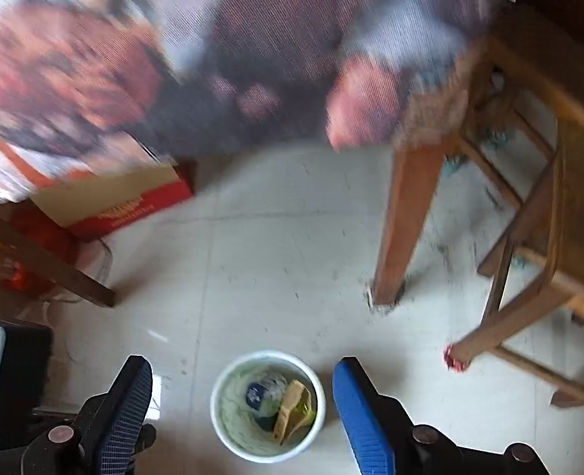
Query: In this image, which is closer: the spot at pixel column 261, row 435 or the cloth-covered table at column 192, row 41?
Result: The cloth-covered table at column 192, row 41.
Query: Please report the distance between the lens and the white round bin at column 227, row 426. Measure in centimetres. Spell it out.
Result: Fifty centimetres.
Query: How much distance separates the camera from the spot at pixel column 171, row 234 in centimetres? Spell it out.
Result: Eighty-six centimetres.
